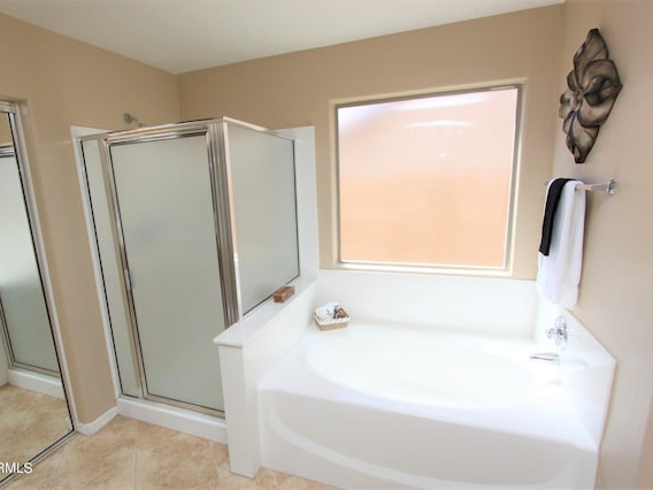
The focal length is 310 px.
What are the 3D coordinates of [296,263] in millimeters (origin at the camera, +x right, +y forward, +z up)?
(-253, 2560, -156)

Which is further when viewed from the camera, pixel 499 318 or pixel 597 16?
pixel 499 318

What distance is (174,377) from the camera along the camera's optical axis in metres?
2.08

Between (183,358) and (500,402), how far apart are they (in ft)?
6.63

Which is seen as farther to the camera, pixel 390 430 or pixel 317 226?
pixel 317 226

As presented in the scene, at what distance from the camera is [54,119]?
179 cm

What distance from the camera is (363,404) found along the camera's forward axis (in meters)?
1.54

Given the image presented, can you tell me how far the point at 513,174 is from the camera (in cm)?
213

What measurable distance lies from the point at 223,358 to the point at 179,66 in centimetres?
222

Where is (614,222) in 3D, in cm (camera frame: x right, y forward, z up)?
(116, 130, 9)

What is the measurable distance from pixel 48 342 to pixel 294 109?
2.30 m

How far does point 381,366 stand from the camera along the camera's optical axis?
7.48 feet

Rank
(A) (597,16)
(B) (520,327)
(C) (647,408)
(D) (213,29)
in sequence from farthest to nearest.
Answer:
(B) (520,327) → (D) (213,29) → (A) (597,16) → (C) (647,408)

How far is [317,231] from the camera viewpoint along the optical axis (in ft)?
8.21

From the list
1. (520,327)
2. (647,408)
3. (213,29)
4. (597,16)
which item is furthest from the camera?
(520,327)

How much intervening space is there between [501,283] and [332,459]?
61.3 inches

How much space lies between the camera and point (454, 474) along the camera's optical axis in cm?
146

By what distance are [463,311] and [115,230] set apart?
2.45 metres

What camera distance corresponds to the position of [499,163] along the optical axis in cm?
215

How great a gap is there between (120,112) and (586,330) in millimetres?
3028

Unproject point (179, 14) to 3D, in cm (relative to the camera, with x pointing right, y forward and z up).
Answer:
(-81, 170, 127)

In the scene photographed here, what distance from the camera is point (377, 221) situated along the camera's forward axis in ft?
8.07
